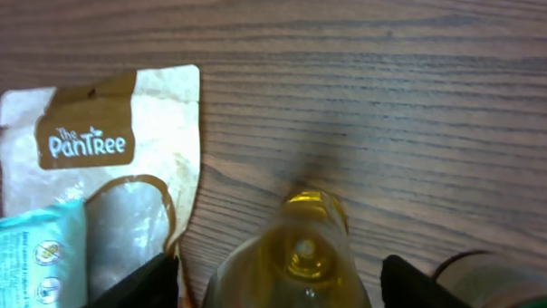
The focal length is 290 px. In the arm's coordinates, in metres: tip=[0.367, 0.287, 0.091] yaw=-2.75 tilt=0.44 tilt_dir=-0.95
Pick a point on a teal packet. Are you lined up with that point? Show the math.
Teal packet: pixel (43, 234)
Where the gripper would land: (304, 216)
Offset right in the picture ≈ -0.140 m
Offset up in the picture ≈ -0.004 m
Picture right, in the arm's axes = (cos(yaw), sin(yaw)) = (cos(-2.75), sin(-2.75)) = (-0.924, -0.382)
Picture up, in the arm's axes = (-sin(yaw), cos(yaw)) = (0.382, -0.924)
Move = offset right · picture right + offset up · picture up = -0.140 · (-0.924, -0.382) + (-0.004) · (0.382, -0.924) = (0.128, 0.057) m
Target = tip + move = (0.367, 0.287) + (0.128, 0.057) = (0.495, 0.344) m
Distance to move = √(0.128² + 0.057²) = 0.140 m
Lined up (within 0.02 m)? 0.140 ≥ 0.02, so no
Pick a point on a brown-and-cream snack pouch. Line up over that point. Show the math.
Brown-and-cream snack pouch: pixel (100, 140)
Where the gripper would land: (304, 216)
Offset right in the picture ≈ -0.134 m
Offset up in the picture ≈ 0.049 m
Picture right, in the arm's axes = (cos(yaw), sin(yaw)) = (cos(-2.75), sin(-2.75)) = (-0.924, -0.382)
Picture up, in the arm's axes = (-sin(yaw), cos(yaw)) = (0.382, -0.924)
Move = offset right · picture right + offset up · picture up = -0.134 · (-0.924, -0.382) + 0.049 · (0.382, -0.924) = (0.143, 0.006) m
Target = tip + move = (0.367, 0.287) + (0.143, 0.006) = (0.510, 0.293) m
Distance to move = √(0.143² + 0.006²) = 0.143 m
Lined up already (within 0.02 m)? 0.143 ≥ 0.02, so no
